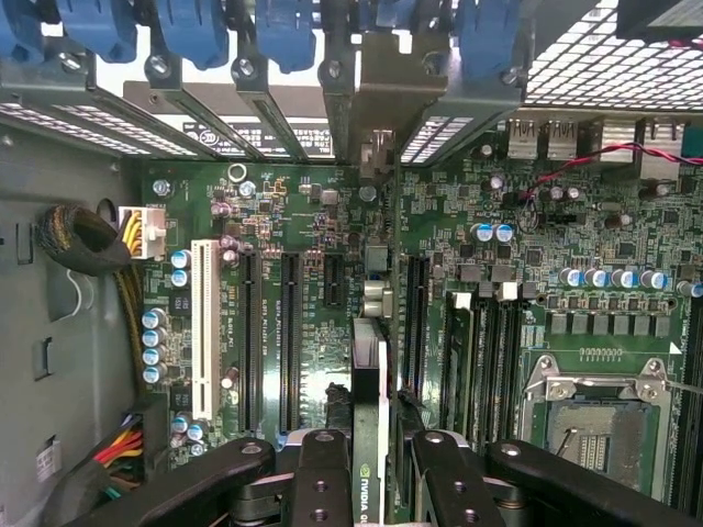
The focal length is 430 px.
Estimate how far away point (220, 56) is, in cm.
9.3
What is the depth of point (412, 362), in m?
0.215
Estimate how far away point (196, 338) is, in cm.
20.6
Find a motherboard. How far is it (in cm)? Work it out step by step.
Pixel: (528, 315)
Edges: (145, 305), (689, 335)
Apparent size = √((689 − 145)² + (335 − 305)²) = 545 px
Real size ≈ 27.5 cm
Depth = focal length × real size / apparent size = 430 × 27.5 / 545 = 21.7 cm
